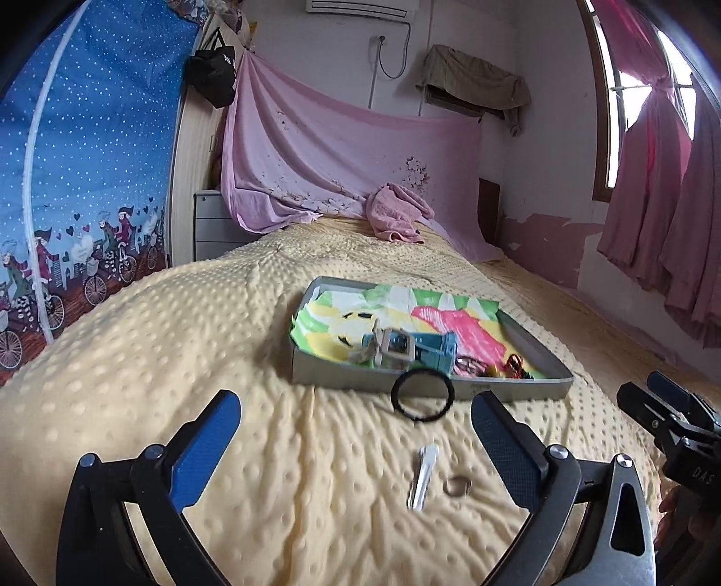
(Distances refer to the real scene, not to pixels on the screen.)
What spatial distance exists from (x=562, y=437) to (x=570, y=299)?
103.5cm

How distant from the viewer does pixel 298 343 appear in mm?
244

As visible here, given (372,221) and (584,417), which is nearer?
(584,417)

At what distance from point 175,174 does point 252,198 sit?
425 millimetres

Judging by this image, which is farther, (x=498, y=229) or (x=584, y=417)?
(x=498, y=229)

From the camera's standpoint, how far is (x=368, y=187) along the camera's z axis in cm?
148.2

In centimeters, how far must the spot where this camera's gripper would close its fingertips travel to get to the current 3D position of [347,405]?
10.6

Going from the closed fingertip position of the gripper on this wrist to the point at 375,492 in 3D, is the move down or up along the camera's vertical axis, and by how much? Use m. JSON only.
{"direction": "down", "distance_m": 0.087}

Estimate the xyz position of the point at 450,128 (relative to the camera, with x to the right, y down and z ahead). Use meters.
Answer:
(0.641, -1.269, 1.506)

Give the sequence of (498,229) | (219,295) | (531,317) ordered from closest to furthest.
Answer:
(219,295), (531,317), (498,229)

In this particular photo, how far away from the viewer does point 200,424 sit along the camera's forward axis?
77 mm

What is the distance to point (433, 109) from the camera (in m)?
1.475

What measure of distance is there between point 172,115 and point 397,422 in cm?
130.7

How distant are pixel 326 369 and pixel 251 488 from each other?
0.121m

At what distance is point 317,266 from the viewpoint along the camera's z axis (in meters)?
0.547

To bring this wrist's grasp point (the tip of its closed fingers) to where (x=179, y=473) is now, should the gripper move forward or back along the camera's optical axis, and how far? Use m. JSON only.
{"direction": "back", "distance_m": 0.075}

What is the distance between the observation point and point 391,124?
1.485 meters

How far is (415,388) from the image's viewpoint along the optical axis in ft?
0.813

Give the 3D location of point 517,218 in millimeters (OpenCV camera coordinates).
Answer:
(1072, -638, 1546)

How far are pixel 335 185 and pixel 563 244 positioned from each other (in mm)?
1273

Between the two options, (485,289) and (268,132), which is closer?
(485,289)

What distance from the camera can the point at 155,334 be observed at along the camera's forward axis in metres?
0.225

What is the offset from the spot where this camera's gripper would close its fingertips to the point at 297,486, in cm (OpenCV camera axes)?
(-3.8, 7.5, 2.0)

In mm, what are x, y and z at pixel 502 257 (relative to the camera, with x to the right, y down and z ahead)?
(874, -343, 1480)

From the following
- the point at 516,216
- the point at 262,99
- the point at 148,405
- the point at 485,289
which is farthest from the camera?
the point at 516,216

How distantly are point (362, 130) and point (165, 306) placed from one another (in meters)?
1.680

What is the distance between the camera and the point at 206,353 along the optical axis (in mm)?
246
